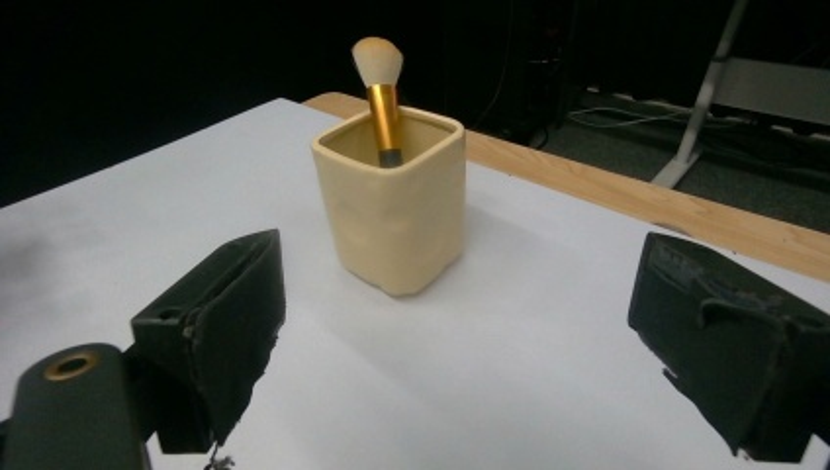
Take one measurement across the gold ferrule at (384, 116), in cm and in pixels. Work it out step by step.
Real size: about 4.6 cm
Endpoints: (381, 84), (388, 150)
Size in the image = sqrt((388 - 381)^2 + (150 - 84)^2) = 66 px
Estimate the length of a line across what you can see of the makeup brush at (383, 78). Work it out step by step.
Real size: about 7.6 cm
Endpoints: (373, 38), (401, 148)
Size in the image = sqrt((401 - 373)^2 + (148 - 38)^2) = 114 px
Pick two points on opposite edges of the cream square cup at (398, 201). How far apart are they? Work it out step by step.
Real size: about 9.6 cm
Endpoints: (327, 212), (464, 191)
Size in the image = sqrt((464 - 327)^2 + (212 - 191)^2) = 139 px
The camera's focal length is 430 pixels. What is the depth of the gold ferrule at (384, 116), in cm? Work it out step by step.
Distance = focal length * real size / size in the image = 430 * 4.6 / 66 = 30.0 cm
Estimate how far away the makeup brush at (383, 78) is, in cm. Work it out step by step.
Distance = focal length * real size / size in the image = 430 * 7.6 / 114 = 28.7 cm
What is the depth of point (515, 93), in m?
1.581
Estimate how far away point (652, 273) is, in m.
0.084
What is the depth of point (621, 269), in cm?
32.2
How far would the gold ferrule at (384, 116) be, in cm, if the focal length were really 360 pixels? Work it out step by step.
Distance = focal length * real size / size in the image = 360 * 4.6 / 66 = 25.1 cm
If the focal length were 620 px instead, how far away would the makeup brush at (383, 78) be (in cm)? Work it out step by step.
Distance = focal length * real size / size in the image = 620 * 7.6 / 114 = 41.3 cm
